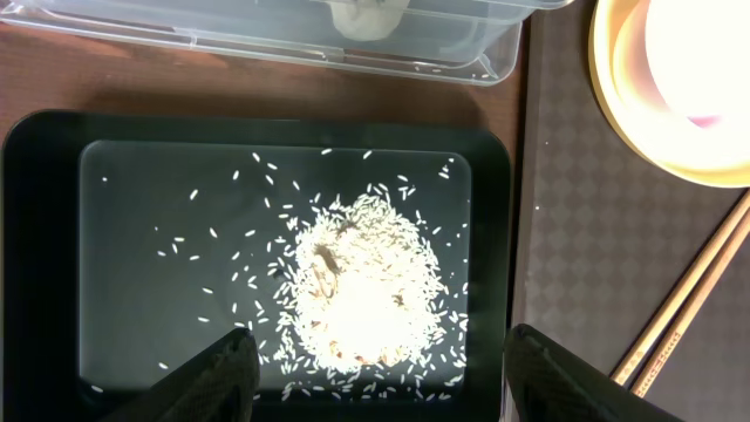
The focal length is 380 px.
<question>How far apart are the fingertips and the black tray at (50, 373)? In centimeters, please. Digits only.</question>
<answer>23.5</answer>
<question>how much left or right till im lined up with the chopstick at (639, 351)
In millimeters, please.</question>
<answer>right by 180</answer>
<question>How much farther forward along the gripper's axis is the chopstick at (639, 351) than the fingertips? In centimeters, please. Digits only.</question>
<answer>12.1</answer>
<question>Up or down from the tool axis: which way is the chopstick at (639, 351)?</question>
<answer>down</answer>
